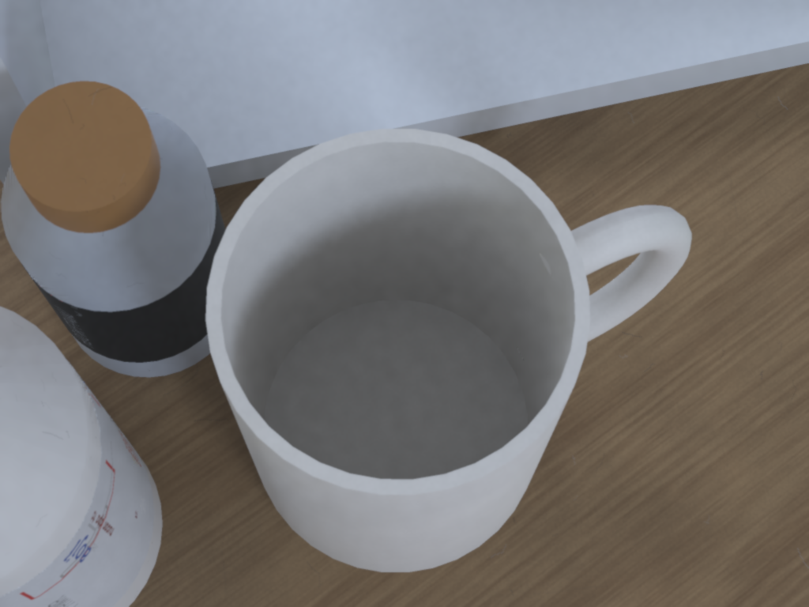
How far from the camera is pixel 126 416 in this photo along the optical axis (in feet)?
1.325

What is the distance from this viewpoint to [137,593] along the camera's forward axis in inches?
15.30

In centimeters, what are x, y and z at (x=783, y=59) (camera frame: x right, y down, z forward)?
(10.8, -6.9, 43.1)

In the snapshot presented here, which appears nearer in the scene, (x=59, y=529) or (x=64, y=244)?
(x=59, y=529)

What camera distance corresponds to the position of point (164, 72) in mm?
418

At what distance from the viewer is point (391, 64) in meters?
0.420

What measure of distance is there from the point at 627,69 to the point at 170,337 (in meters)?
0.147

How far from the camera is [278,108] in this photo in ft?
1.362

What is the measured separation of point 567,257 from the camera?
30.3 centimetres

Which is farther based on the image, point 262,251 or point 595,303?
point 595,303

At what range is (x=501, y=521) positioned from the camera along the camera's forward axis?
38.0cm

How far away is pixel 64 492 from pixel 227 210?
14.6 cm

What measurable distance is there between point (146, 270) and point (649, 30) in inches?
6.57

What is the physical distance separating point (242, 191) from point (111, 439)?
11.6cm

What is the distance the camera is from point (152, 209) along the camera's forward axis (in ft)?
1.090

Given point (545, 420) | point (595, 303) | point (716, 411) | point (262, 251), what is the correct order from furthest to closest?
point (716, 411) → point (595, 303) → point (262, 251) → point (545, 420)

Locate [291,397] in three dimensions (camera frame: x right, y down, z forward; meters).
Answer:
(-0.030, 0.025, 0.402)
